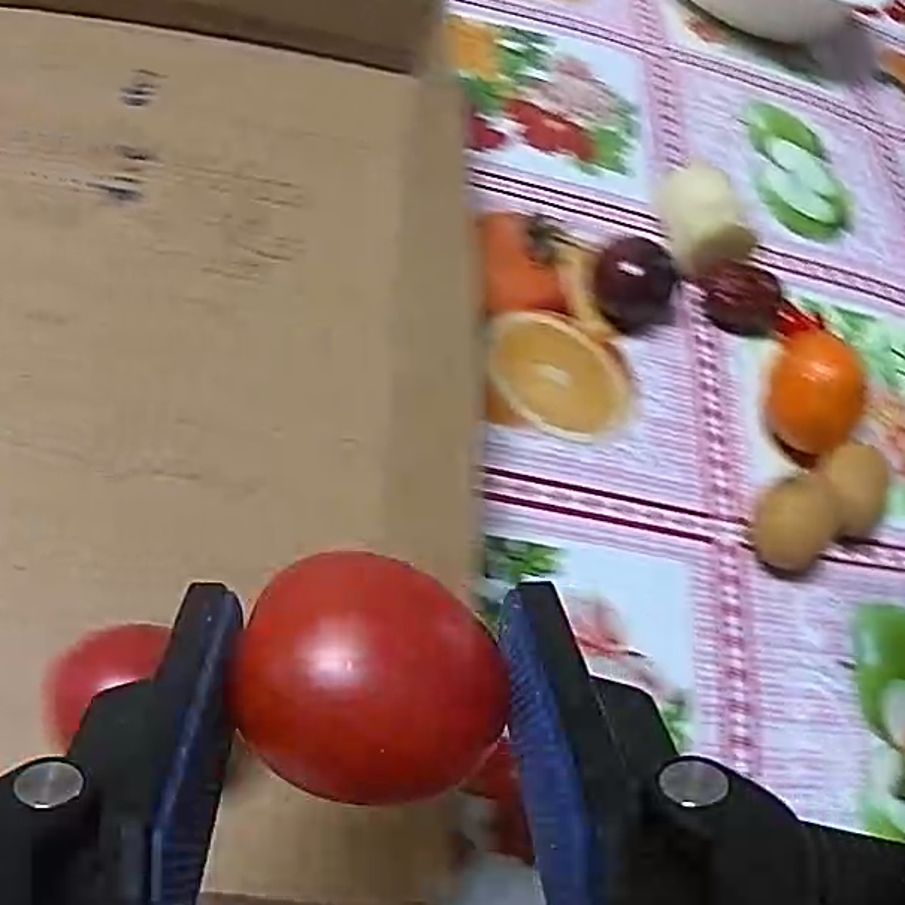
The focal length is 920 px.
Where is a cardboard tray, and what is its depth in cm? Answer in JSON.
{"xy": [78, 272], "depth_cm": 24.7}
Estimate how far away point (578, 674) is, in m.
0.10
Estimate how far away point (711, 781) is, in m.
0.08
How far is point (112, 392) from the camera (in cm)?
22.6
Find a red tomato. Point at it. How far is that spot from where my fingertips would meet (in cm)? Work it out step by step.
Where the fingertips would meet: at (368, 612), depth ≈ 13.1 cm
Red tomato: at (368, 683), depth ≈ 10.2 cm
Ahead = object depth - fingertip depth = 10.2 - 13.1 = -2.9 cm
Right of the fingertips ≈ 0.0 cm
Down from the fingertips ≈ 0.1 cm
Distance = sqrt(ahead^2 + right^2 + down^2) = sqrt((-2.9)^2 + 0.0^2 + 0.1^2) = 2.9 cm
